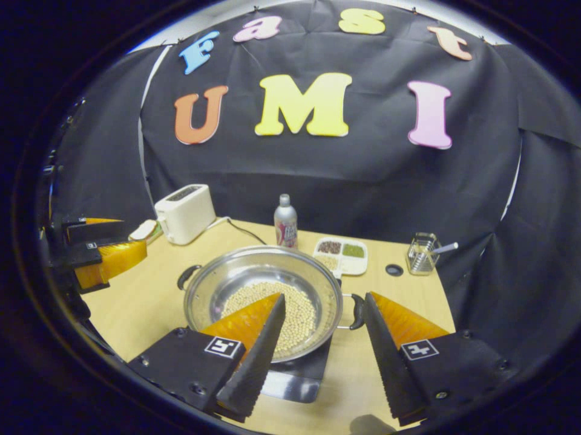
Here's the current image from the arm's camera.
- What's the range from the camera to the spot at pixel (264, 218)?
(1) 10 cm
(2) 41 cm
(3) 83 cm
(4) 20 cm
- 3
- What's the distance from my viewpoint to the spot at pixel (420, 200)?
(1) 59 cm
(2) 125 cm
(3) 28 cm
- 1
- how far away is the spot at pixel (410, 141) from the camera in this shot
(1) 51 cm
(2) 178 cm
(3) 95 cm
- 1
